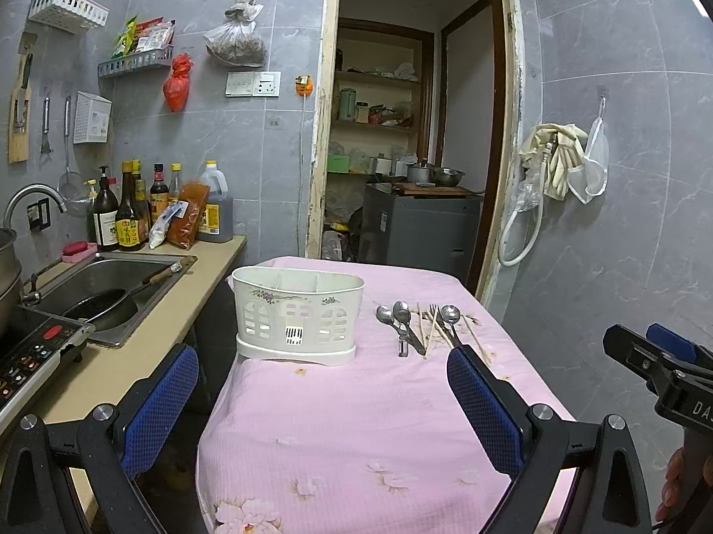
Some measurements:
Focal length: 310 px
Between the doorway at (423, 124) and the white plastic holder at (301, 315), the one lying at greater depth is the doorway.
